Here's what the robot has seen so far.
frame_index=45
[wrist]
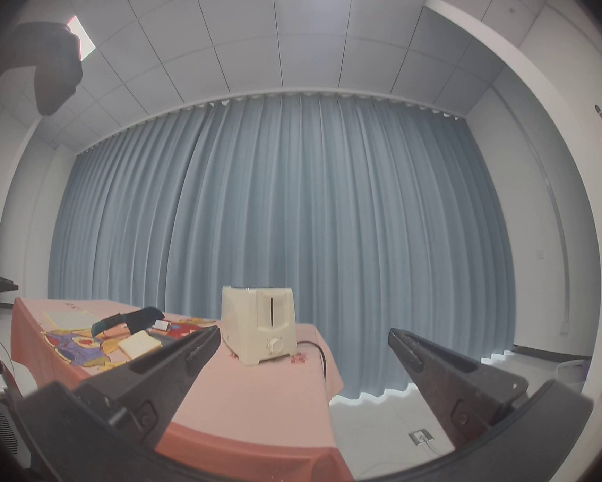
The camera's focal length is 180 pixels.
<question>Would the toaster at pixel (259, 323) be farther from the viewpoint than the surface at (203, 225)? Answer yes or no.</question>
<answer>no</answer>
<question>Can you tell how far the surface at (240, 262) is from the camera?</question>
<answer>1.23 metres</answer>
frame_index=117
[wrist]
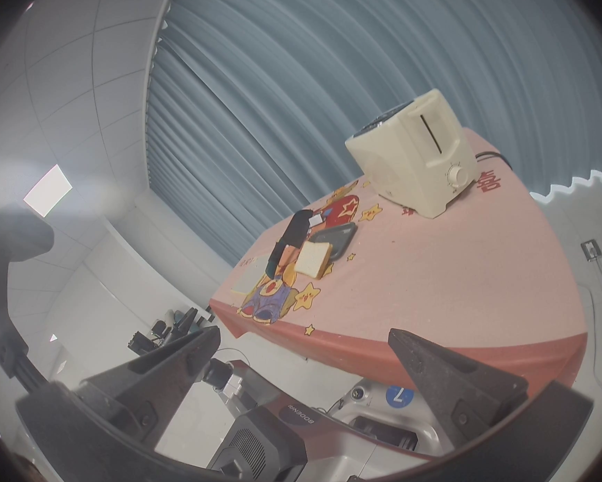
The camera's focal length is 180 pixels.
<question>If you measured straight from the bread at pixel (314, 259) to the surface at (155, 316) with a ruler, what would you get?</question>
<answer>4.26 metres</answer>
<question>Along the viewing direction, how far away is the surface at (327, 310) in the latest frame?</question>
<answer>0.27 metres</answer>
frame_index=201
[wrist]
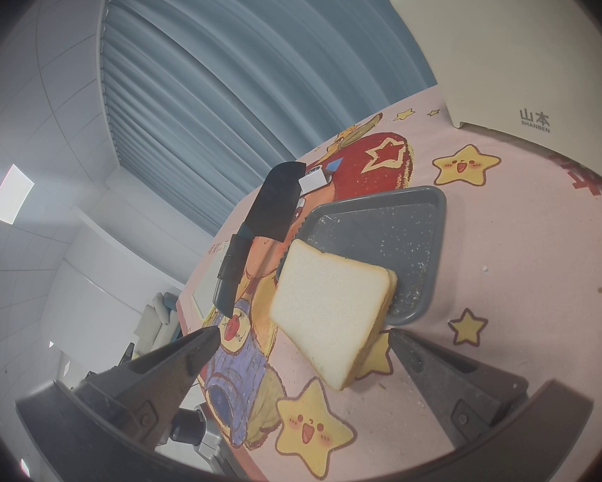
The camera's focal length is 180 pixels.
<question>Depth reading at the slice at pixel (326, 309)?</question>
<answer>0.11 metres</answer>
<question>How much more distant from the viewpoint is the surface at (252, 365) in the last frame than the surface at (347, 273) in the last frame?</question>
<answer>0.05 metres</answer>
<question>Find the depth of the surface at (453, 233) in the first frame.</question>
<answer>1.23 metres</answer>
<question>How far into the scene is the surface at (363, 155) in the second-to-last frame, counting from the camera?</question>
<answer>0.32 metres</answer>
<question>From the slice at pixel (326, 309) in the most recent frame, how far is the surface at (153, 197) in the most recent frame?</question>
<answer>4.14 metres</answer>
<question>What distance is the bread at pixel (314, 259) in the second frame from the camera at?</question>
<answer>0.38 metres</answer>
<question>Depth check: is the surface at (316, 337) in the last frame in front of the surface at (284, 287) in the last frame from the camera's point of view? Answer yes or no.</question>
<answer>yes</answer>
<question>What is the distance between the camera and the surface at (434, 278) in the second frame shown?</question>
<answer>0.18 metres</answer>
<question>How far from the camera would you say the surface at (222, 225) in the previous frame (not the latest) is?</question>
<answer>2.66 metres</answer>
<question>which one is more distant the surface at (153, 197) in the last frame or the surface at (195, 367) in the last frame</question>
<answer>the surface at (153, 197) in the last frame</answer>
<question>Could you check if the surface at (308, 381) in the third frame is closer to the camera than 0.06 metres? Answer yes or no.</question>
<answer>no</answer>
